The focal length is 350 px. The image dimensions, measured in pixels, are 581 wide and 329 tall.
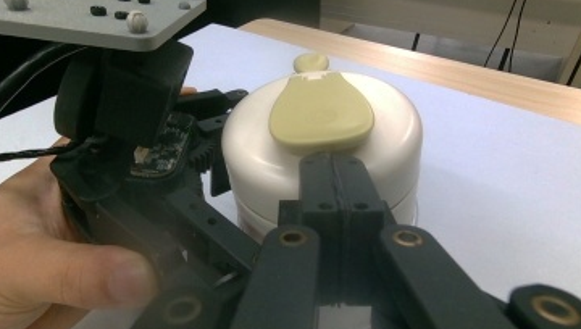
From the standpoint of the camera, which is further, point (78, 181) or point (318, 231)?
point (78, 181)

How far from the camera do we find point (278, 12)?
42.44 inches

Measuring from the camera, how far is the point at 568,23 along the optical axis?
3.667ft

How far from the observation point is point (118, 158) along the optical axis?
13.1 centimetres

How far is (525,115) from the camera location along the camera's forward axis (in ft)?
0.98

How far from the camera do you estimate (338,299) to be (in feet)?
0.27

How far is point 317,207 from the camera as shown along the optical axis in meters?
0.08

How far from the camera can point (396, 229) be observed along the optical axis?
7.3 cm

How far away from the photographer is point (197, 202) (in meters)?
0.13

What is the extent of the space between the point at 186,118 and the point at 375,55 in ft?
1.17

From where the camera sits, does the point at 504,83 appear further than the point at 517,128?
Yes

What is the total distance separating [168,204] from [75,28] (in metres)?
0.06

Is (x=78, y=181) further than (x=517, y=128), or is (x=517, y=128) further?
(x=517, y=128)

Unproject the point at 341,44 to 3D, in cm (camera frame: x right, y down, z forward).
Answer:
(7.1, -16.8, 48.7)

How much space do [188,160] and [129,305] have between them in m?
0.06

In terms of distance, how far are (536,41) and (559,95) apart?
109.1 centimetres

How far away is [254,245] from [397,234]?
0.189 feet

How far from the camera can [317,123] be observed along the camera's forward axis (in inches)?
3.90

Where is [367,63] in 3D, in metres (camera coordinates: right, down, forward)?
(0.096, -0.127, 0.437)

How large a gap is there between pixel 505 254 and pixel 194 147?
0.19m

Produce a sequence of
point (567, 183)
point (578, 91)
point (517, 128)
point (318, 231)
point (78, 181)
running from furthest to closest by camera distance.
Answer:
point (578, 91)
point (517, 128)
point (567, 183)
point (78, 181)
point (318, 231)

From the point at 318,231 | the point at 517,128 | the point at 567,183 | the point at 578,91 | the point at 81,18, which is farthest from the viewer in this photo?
the point at 578,91

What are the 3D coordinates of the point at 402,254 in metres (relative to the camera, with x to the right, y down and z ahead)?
(0.021, 0.017, 0.065)
